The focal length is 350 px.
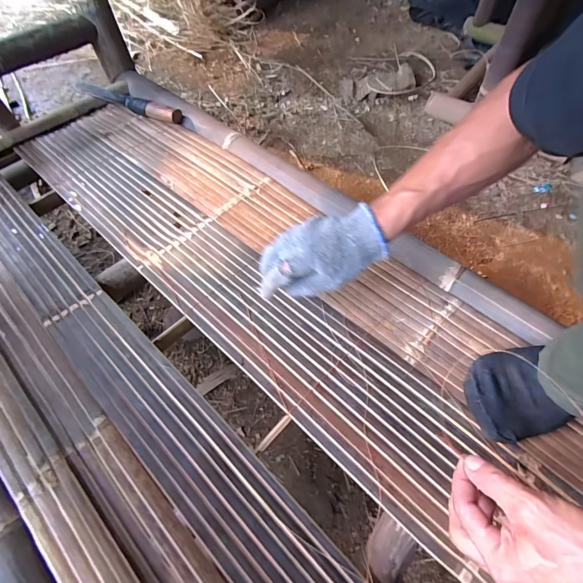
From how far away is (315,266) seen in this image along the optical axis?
395 mm

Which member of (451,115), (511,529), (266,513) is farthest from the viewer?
(451,115)

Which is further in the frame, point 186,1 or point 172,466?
point 186,1

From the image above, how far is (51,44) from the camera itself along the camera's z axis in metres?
0.762

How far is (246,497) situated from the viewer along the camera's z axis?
371 mm

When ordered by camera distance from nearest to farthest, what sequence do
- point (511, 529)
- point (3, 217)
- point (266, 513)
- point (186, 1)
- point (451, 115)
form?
point (511, 529) < point (266, 513) < point (3, 217) < point (451, 115) < point (186, 1)

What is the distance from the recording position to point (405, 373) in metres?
0.447

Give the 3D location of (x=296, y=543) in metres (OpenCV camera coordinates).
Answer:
(0.005, 0.251, 0.348)

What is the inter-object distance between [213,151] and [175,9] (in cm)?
149.0

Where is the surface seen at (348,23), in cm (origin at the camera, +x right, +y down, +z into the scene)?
(27.7, -130.6, 170.5)

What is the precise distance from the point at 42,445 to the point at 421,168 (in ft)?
1.732

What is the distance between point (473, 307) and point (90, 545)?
1.783ft

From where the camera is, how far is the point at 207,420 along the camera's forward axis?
0.417m

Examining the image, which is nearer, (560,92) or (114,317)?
(560,92)

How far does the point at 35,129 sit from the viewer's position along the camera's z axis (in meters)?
0.774

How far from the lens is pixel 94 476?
0.385 metres

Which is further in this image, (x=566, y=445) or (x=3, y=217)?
(x=3, y=217)

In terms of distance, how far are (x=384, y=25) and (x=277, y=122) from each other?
87.6 centimetres

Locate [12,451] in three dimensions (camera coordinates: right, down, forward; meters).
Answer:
(-0.320, 0.184, 0.402)

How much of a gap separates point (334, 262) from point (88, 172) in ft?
1.907

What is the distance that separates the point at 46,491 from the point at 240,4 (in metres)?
2.076

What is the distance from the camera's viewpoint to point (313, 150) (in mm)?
1229

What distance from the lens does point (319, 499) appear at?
2.140 ft
